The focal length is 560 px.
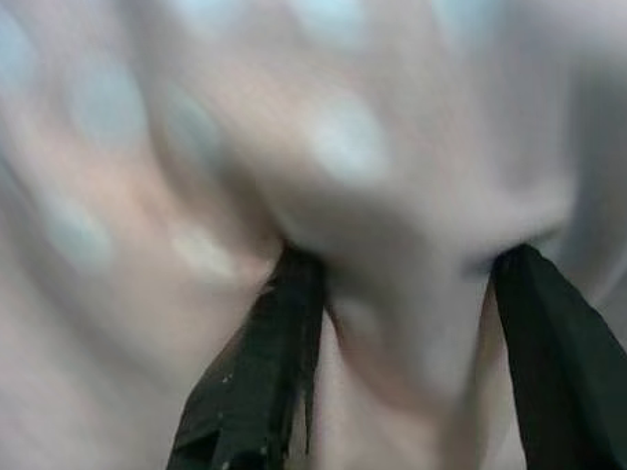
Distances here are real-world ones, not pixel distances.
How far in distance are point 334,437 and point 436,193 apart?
5.3 centimetres

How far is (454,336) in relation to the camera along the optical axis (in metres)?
0.095

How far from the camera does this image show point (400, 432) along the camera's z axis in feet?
0.370

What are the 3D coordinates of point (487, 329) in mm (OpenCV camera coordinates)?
(30, 16, 96)

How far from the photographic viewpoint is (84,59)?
0.082 metres

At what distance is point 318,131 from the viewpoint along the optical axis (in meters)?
0.073

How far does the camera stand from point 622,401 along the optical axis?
0.066 metres

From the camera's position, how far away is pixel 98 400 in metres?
0.113

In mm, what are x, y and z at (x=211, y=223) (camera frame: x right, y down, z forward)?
(-16, -2, 91)

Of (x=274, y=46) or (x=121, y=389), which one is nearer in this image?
(x=274, y=46)

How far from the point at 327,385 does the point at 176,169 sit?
4.5 cm

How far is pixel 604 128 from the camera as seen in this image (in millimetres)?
77

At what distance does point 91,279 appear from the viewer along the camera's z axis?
97mm

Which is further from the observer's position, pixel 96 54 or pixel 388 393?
pixel 388 393

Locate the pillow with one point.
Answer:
[399,161]

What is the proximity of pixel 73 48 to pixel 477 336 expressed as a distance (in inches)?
3.08

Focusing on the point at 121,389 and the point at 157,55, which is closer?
the point at 157,55
